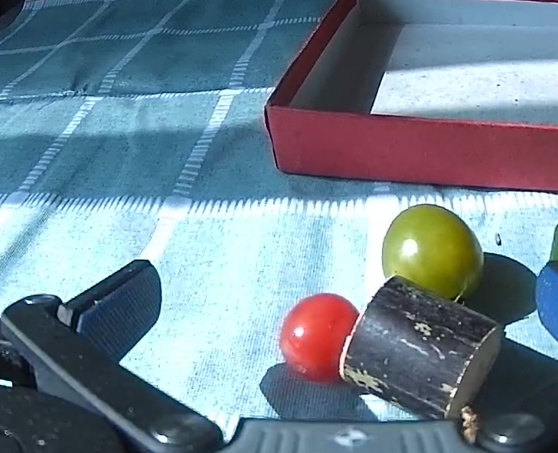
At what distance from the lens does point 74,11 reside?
0.50 metres

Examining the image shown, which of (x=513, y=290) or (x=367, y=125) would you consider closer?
(x=513, y=290)

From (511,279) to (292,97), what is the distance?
0.13 metres

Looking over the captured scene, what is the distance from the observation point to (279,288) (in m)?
0.20

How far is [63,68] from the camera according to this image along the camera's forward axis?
390mm

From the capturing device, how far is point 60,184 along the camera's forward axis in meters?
0.27

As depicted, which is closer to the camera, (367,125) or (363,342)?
(363,342)

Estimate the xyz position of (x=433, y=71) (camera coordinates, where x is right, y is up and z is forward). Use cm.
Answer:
(8.7, 8.6, 30.4)

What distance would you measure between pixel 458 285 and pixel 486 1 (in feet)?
0.83

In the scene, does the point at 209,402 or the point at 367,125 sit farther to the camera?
the point at 367,125

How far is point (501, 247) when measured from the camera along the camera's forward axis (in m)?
0.20

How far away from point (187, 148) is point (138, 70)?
11.3 cm

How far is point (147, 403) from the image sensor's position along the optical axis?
75 millimetres

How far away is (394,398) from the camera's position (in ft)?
0.48

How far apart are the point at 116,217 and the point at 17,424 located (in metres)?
0.19

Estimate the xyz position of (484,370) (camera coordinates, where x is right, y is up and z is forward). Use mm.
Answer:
(56, -42, 149)

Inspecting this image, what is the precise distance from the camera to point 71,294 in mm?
214
